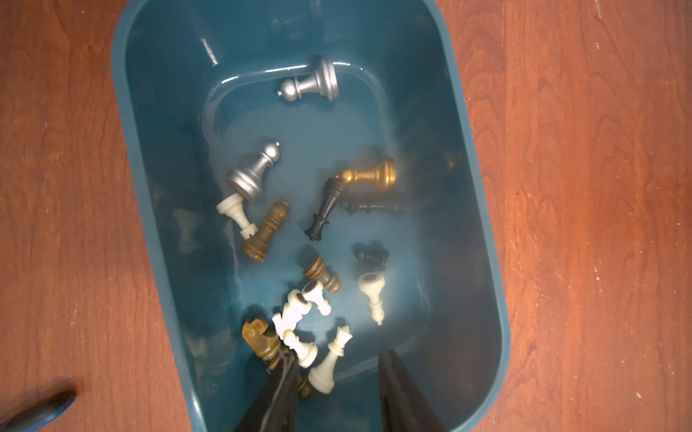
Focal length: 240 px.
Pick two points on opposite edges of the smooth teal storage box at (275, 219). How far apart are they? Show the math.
True size ~ 16.6 cm
Edges: (148, 245), (481, 179)
Size in the image = sqrt((481 - 148)**2 + (245 - 179)**2) = 339 px
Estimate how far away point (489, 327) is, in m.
0.14
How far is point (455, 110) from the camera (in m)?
0.13
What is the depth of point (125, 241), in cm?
16.4
